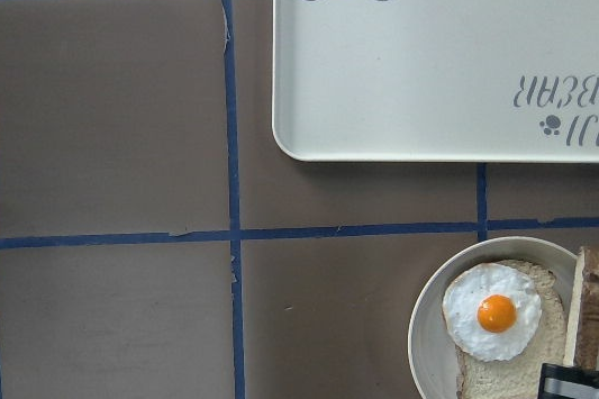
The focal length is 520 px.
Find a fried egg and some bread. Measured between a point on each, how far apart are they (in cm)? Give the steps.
Fried egg: at (492, 301), depth: about 47.8 cm
Bread: at (498, 381), depth: about 49.6 cm
Gap in the image plane: about 7.9 cm
Depth gap = 49.6 - 47.8 = 1.8 cm
Straight-line distance = sqrt(gap in the image plane^2 + depth gap^2) = sqrt(7.9^2 + 1.8^2) = 8.1 cm
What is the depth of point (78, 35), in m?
0.501
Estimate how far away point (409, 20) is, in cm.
49.7
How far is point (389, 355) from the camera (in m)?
0.513
